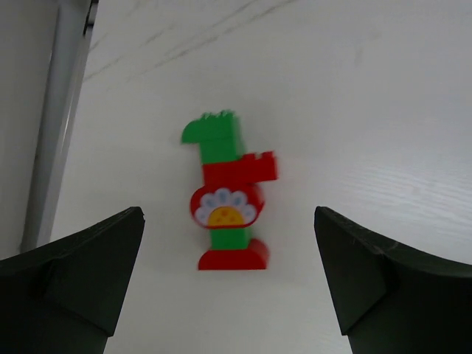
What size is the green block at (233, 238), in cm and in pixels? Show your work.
Actual size: about 3.5 cm
Endpoints: (211, 239), (250, 238)
Size in the image = sqrt((250 - 211)^2 + (239 - 238)^2) = 39 px
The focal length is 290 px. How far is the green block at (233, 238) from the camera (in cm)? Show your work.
Depth = focal length * actual size / size in the image = 290 * 3.5 / 39 = 26.0 cm
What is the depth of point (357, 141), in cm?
26.5
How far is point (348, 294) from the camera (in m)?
0.105
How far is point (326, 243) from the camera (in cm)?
13.1
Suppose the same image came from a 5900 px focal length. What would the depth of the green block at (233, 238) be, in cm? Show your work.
Depth = focal length * actual size / size in the image = 5900 * 3.5 / 39 = 529.5 cm
